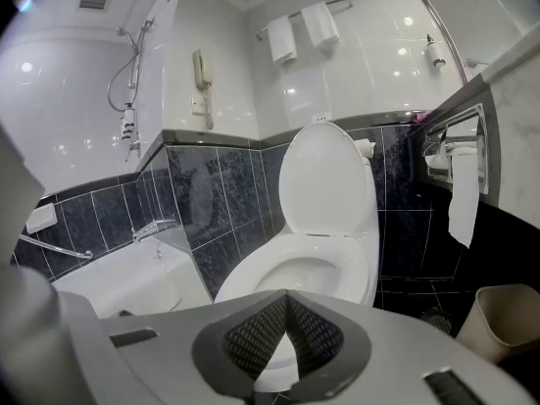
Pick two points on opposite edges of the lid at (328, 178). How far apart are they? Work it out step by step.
Real span ~ 33.2 cm
Opposite edges: (279, 178), (365, 178)
Span in pixels = 365 - 279 = 86 px
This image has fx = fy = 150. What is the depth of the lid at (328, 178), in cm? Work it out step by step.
Distance from the camera = focal length * real span / span in pixels = 150 * 33.2 / 86 = 57.9 cm
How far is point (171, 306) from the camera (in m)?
0.436
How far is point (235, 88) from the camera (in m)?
0.655
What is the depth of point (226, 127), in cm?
64.2
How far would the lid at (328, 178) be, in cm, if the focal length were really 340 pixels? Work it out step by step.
Distance from the camera = focal length * real span / span in pixels = 340 * 33.2 / 86 = 131.3 cm
